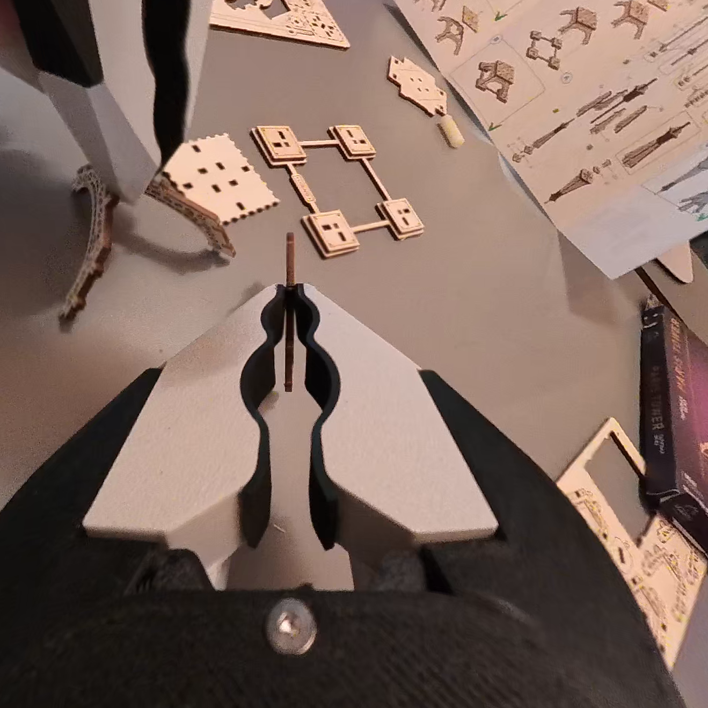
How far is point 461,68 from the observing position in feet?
1.256

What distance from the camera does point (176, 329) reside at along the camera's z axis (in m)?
0.158

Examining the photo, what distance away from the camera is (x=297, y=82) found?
0.865ft

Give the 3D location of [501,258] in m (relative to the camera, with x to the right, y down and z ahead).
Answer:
(0.097, -0.068, 0.312)

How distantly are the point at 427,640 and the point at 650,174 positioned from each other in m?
0.406

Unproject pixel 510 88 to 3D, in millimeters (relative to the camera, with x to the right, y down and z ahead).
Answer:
(128, -225, 373)

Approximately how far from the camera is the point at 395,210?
25.8 centimetres

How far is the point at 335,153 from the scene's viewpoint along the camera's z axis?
0.843ft

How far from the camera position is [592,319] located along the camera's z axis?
34.7cm

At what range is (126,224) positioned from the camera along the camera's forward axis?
0.529 ft

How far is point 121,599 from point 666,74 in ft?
1.494

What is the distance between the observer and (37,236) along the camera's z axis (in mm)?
139

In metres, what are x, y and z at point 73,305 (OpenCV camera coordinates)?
(-0.097, -0.017, 0.135)

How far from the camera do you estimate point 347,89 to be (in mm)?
294
